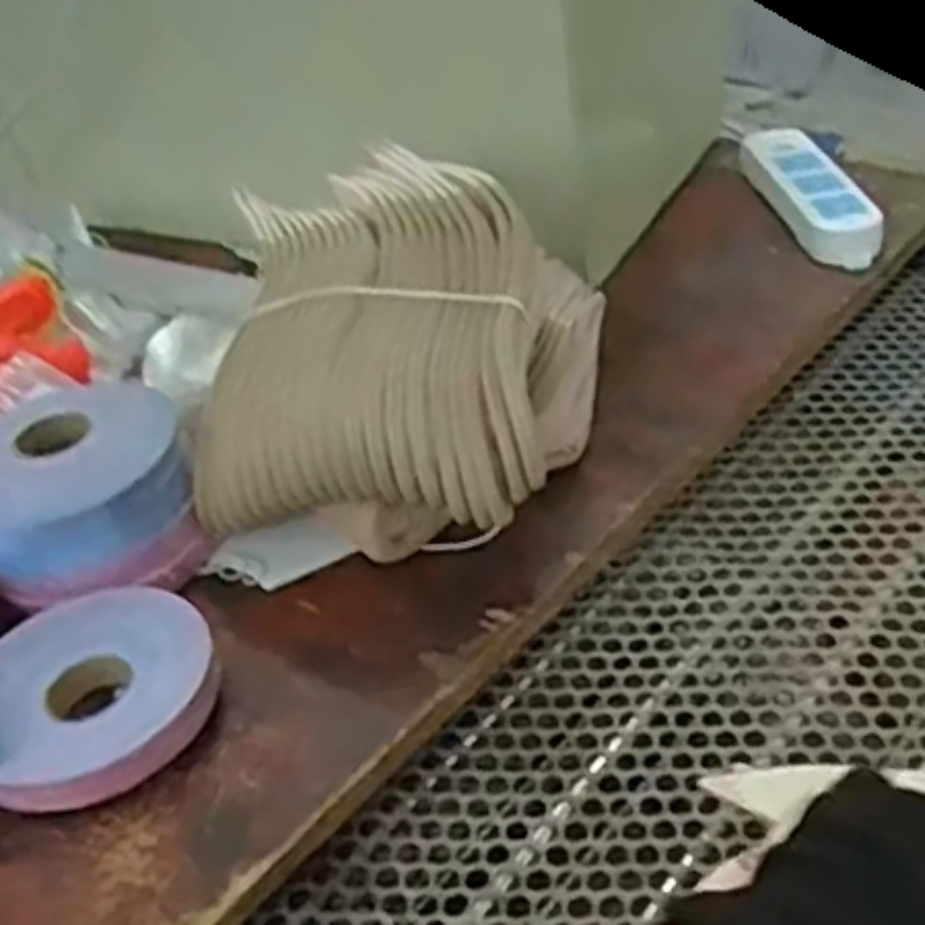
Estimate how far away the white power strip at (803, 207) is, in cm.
91.6
